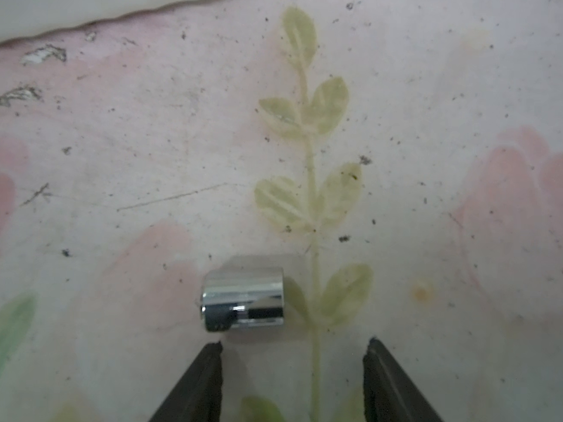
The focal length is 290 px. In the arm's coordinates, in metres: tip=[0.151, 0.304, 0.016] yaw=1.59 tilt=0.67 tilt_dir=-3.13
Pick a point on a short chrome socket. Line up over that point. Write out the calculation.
Short chrome socket: at (242, 299)
Going straight down, the gripper lands at: (291, 353)
Gap right in the picture ≈ -0.017 m
Gap up in the picture ≈ 0.017 m
Picture right, in the arm's axes = (cos(yaw), sin(yaw)) = (cos(1.59), sin(1.59)) = (-0.019, 1.000)
Picture up, in the arm's axes = (-sin(yaw), cos(yaw)) = (-1.000, -0.019)
Move = gap right × picture right + gap up × picture up = -0.017 × (-0.019, 1.000) + 0.017 × (-1.000, -0.019) = (-0.017, -0.017) m
Target = tip + move = (0.151, 0.304) + (-0.017, -0.017) = (0.134, 0.287) m
Length of the move = √((-0.017)² + (-0.017)²) = 0.024 m
Lined up before the move (within 0.02 m)? 0.024 ≥ 0.02, so no
